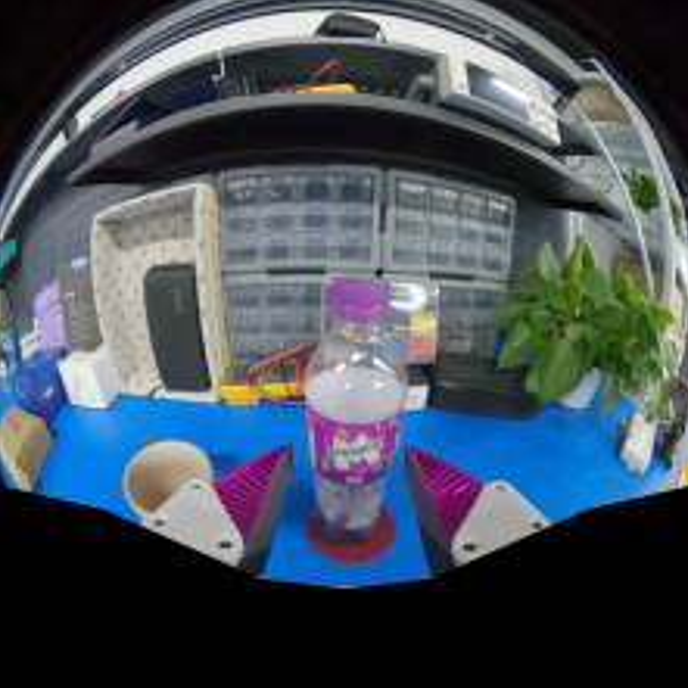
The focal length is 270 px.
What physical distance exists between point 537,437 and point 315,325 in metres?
0.432

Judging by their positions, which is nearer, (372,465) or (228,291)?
(372,465)

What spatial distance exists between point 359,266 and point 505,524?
431 mm

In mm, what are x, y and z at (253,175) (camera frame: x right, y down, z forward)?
(-147, -272, 363)

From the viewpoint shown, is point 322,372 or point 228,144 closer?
point 322,372

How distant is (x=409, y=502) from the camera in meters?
0.261

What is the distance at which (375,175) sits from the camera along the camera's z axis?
0.384 m

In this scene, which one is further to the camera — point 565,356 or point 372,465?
point 565,356

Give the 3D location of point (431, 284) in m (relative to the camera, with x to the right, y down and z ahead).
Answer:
(0.147, -0.100, 0.437)

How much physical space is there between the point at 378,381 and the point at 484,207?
47.3 cm

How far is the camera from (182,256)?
15.23 inches

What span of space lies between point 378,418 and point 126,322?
0.546m

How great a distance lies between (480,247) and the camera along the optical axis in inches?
17.74

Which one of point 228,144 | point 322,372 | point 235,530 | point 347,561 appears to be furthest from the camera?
point 228,144

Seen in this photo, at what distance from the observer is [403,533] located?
222mm

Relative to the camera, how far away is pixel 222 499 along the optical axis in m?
0.088

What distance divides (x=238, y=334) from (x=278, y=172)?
292 mm

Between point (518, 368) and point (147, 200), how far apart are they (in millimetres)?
658

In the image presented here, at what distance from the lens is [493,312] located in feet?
1.667

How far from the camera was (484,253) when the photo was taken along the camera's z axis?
45.6 centimetres

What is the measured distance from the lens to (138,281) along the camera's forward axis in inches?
15.39

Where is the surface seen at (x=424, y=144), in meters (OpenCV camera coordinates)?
(0.141, -0.348, 0.365)

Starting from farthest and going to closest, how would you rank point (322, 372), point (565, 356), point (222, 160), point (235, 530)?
1. point (222, 160)
2. point (565, 356)
3. point (322, 372)
4. point (235, 530)
